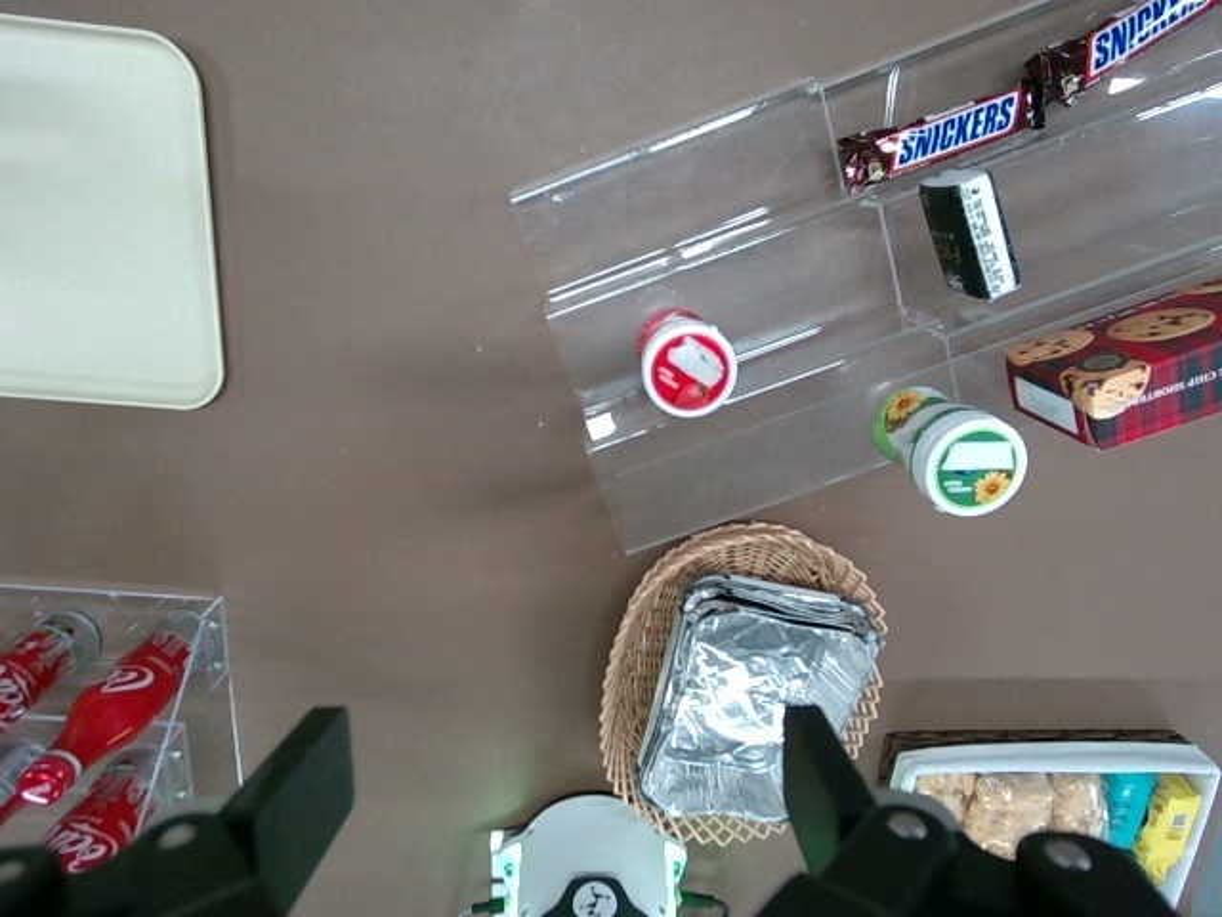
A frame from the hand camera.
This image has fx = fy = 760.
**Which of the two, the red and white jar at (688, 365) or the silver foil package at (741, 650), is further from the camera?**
silver foil package

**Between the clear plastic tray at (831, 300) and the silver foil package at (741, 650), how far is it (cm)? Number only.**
27.2

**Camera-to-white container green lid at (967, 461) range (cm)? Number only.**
37.5

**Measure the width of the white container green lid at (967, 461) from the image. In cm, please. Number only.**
4.9

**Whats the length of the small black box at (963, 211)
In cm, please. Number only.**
7.4

